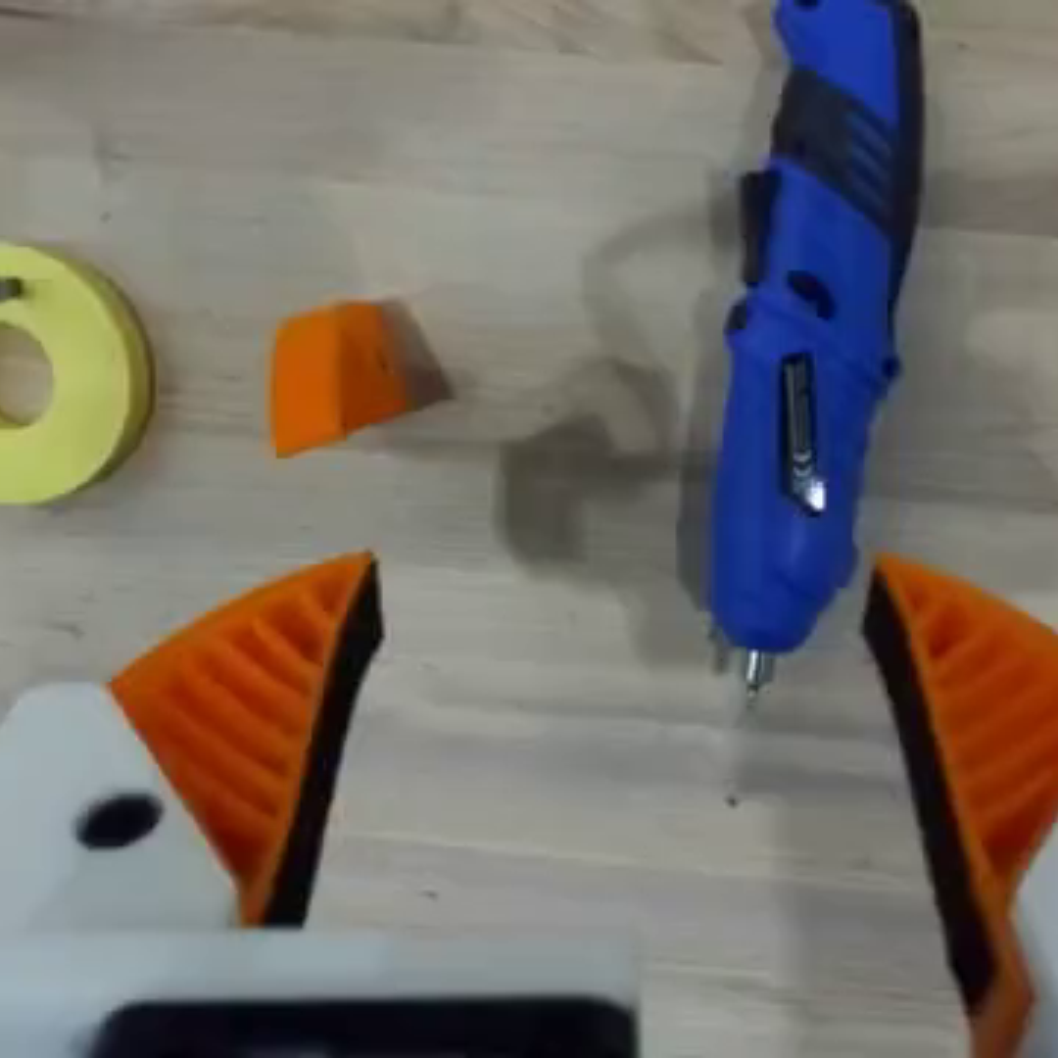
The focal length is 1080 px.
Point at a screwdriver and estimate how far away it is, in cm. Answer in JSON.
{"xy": [809, 354], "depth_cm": 32.6}
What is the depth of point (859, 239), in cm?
32.3
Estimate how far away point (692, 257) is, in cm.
36.4
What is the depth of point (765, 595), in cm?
34.0
